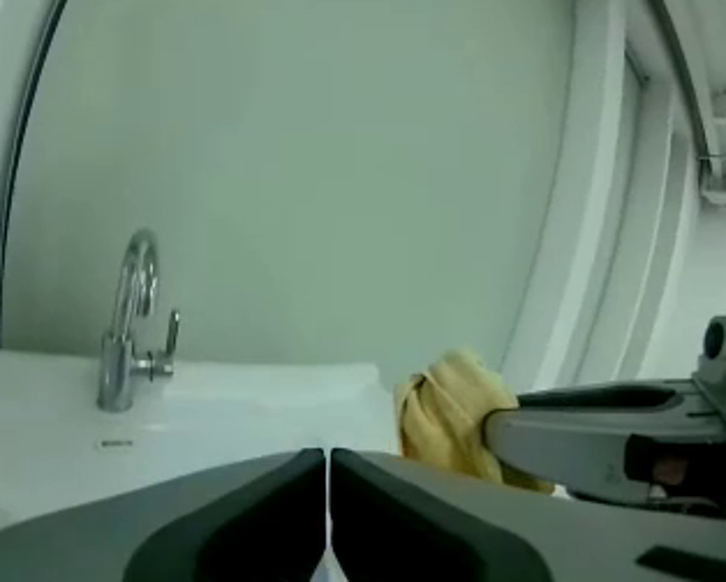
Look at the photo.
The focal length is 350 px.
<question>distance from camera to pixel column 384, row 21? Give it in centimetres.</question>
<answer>71.9 cm</answer>
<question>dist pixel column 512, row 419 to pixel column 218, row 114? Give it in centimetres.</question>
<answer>67.3 cm</answer>
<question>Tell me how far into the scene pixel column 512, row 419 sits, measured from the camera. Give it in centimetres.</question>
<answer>14.9 cm</answer>
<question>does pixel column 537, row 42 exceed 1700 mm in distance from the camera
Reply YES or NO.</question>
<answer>NO</answer>
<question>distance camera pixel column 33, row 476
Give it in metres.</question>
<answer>0.305 m</answer>
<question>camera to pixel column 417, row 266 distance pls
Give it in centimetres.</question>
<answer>95.9 cm</answer>
